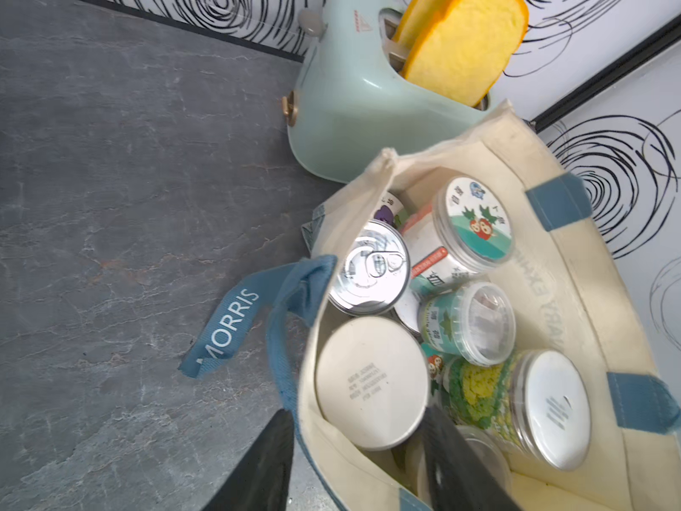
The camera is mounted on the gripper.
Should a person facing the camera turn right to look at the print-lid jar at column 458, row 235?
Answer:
no
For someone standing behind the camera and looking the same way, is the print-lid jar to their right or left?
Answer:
right
